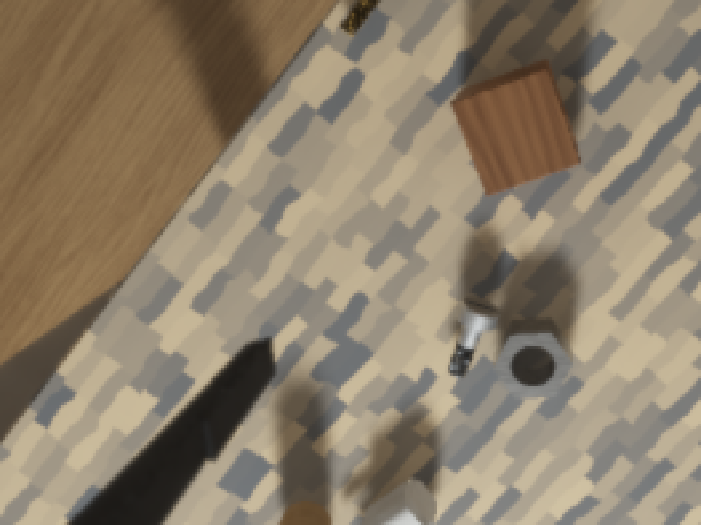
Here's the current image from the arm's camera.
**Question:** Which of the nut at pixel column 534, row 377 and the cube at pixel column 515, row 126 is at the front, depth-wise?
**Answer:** The cube is closer.

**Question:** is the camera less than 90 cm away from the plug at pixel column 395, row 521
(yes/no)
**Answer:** Yes

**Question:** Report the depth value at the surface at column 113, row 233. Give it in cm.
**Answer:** The depth is 135.1 cm.

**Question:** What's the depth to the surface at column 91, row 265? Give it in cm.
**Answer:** Approximately 137.9 cm.

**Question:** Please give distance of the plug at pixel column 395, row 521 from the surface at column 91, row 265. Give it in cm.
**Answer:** I'd say 107.7 cm.

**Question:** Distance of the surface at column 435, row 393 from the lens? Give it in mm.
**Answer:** Maybe 389 mm.

